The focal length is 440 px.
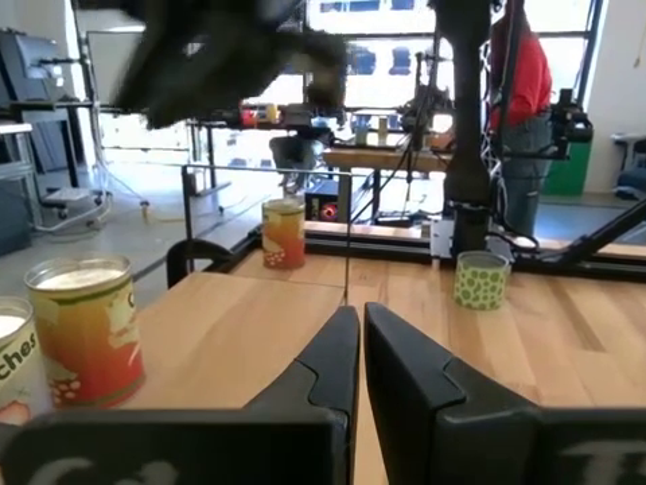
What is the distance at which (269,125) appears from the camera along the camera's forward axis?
354.2 cm

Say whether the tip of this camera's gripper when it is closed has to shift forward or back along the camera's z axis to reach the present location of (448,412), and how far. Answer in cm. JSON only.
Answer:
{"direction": "back", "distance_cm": 5.2}

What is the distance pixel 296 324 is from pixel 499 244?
418 mm

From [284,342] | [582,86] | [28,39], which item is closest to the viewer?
[284,342]

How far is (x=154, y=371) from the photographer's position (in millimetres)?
354

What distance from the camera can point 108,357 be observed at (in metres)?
0.296

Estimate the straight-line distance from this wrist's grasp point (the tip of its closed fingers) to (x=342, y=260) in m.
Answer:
0.603

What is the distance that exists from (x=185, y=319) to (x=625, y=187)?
399.1 centimetres

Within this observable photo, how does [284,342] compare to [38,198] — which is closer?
[284,342]

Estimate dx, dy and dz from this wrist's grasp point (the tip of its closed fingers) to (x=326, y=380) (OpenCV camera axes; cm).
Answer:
(-0.8, 0.1, -4.3)

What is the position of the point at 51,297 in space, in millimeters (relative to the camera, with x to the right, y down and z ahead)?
(-173, 35, 273)

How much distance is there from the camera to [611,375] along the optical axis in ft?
1.416

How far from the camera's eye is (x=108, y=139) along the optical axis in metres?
3.933

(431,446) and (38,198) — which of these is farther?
(38,198)

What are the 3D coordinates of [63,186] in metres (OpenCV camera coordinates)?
(-2.304, -0.495, 3.823)

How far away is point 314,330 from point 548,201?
4.084m

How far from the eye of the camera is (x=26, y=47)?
3562mm

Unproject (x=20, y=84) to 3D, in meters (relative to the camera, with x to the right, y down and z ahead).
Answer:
(-2.540, -1.328, 3.605)

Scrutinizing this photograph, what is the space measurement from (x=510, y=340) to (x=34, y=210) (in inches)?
140.89

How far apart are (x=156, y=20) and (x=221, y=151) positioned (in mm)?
3690

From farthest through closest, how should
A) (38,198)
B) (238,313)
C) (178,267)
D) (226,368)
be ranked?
(38,198), (178,267), (238,313), (226,368)

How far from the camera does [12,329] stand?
23.6 centimetres

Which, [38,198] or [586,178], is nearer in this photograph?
[38,198]

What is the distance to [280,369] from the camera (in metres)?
0.363

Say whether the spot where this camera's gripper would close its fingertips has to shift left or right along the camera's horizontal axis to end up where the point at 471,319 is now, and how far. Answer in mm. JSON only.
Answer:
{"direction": "right", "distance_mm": 173}

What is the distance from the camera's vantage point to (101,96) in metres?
3.909

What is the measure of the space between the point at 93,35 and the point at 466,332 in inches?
172.93
